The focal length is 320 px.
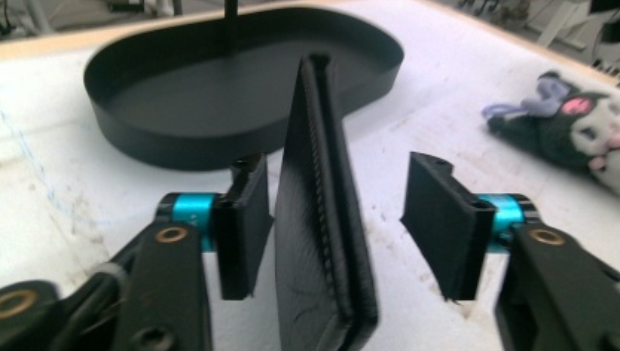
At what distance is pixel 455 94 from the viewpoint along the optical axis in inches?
13.97

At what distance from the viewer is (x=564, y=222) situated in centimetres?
23.4

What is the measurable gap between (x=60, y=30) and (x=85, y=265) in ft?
5.848

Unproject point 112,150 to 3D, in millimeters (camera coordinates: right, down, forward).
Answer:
(-130, -16, 210)

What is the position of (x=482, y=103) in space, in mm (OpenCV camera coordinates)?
(187, -78, 348)

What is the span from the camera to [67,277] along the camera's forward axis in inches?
5.91

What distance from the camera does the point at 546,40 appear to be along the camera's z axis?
223.0 centimetres

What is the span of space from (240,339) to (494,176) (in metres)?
0.225

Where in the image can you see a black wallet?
(321, 220)

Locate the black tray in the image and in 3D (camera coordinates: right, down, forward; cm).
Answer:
(143, 131), at (-9.7, -2.6, 18.7)

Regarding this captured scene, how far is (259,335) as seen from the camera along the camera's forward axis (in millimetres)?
147

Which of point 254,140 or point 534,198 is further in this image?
point 534,198

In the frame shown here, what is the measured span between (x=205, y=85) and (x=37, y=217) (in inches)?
6.13

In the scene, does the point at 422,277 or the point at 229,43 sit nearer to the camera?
the point at 422,277

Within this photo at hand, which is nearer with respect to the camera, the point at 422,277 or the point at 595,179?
the point at 422,277

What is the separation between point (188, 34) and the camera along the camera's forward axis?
0.944 feet

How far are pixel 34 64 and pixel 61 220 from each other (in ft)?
0.578

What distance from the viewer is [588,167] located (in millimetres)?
269

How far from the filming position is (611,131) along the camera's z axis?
0.247m
